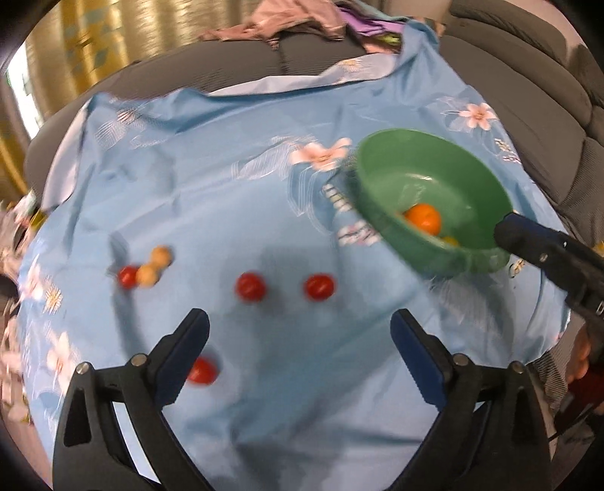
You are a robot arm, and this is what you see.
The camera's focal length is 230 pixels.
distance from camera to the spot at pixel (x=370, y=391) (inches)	6.2
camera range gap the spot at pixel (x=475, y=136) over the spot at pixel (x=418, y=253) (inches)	10.2
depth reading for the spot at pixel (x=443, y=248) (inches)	6.4
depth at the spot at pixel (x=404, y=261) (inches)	8.2
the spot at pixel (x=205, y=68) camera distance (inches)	15.2
